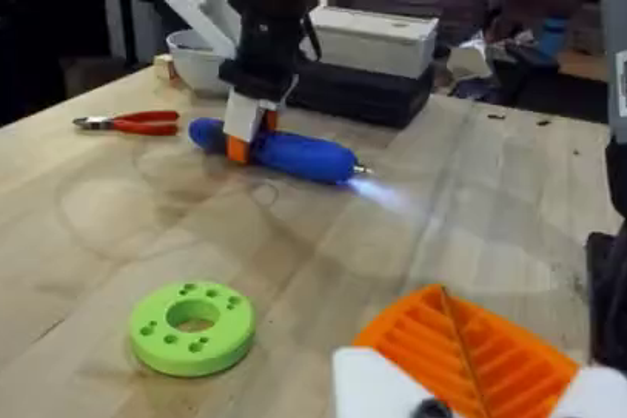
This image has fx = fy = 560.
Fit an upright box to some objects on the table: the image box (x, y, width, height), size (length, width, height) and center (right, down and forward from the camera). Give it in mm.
- green plastic ring: [129, 282, 127, 96], [84, 79, 22], [-86, 89, 394] mm

